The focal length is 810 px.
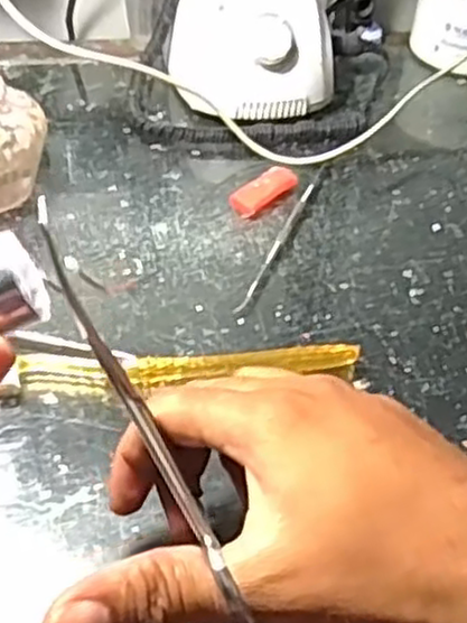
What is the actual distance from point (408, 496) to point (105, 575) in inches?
3.34

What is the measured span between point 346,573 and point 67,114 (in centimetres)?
40.4

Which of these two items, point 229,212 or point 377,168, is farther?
point 377,168

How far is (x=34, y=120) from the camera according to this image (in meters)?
0.430

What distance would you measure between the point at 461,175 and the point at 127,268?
23.3 cm

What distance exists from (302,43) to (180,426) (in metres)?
0.345

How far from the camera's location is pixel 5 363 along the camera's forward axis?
0.682ft

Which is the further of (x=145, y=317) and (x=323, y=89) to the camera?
(x=323, y=89)

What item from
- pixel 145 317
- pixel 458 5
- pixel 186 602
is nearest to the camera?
pixel 186 602

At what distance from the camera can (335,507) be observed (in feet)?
0.731

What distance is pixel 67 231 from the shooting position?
0.447 metres

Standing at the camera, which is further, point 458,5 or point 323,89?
point 458,5

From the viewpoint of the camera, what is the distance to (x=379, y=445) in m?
0.236

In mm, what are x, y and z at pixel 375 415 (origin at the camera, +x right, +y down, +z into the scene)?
(44, 32, 249)

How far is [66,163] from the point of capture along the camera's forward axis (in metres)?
0.494

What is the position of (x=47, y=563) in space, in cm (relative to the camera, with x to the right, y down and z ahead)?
(-6.7, 9.1, 29.7)

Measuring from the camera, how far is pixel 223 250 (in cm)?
44.3

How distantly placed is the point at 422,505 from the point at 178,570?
70 mm

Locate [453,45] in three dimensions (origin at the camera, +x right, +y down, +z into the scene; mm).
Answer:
(167, -203, 604)

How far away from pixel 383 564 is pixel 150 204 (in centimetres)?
29.7

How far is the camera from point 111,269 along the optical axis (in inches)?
16.60

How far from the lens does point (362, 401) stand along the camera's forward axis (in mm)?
256

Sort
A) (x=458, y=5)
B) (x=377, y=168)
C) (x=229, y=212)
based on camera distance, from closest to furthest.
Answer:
(x=229, y=212) < (x=377, y=168) < (x=458, y=5)
